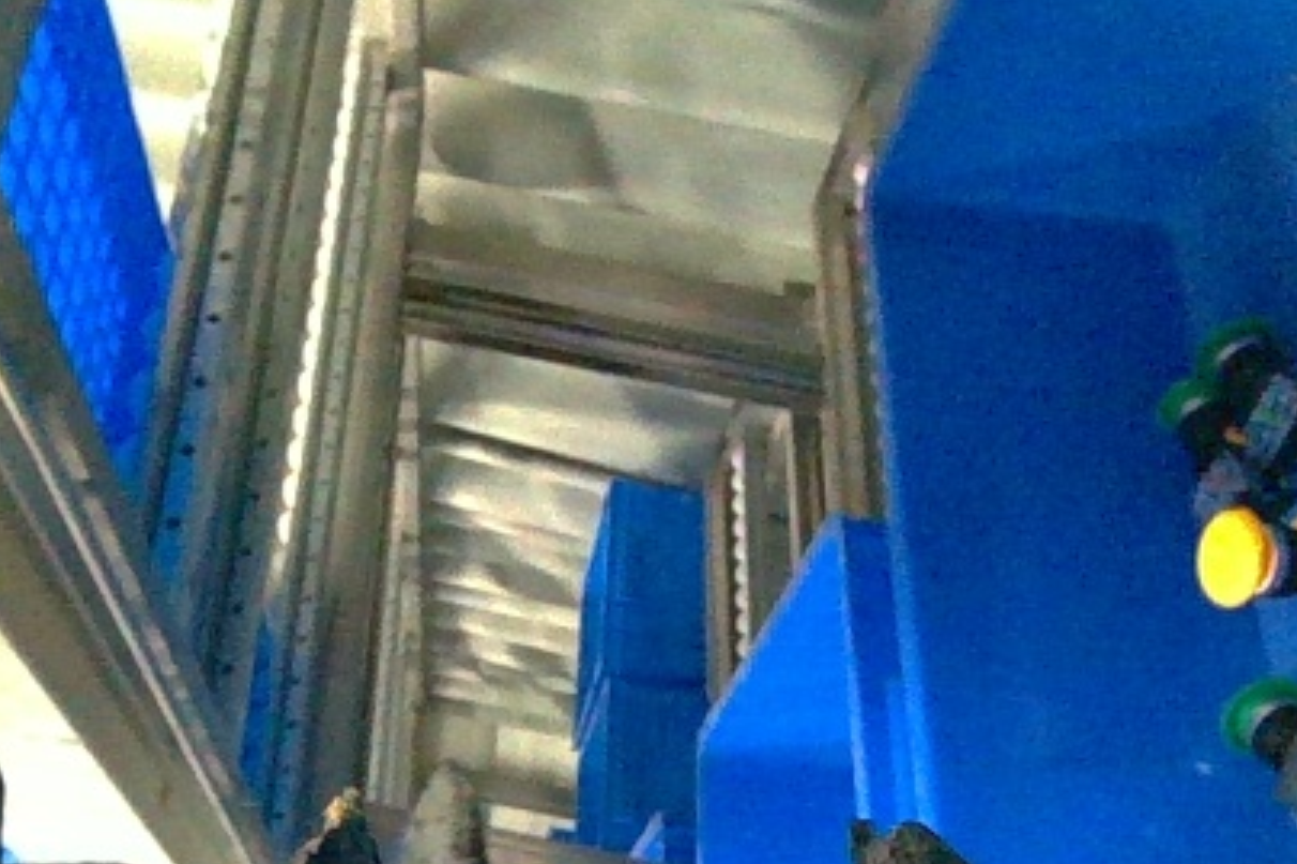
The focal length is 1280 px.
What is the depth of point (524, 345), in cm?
134.5
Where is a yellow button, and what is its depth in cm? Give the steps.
Position in the image: (1240, 554)
Edge pixels: (1237, 509), (1237, 605)
Span in pixels = 605 - 509 = 96 px
True span ~ 3.6 cm
Depth = focal length * true span / span in pixels = 1280 * 3.6 / 96 = 48.0 cm
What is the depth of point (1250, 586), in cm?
46.6
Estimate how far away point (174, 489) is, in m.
0.560
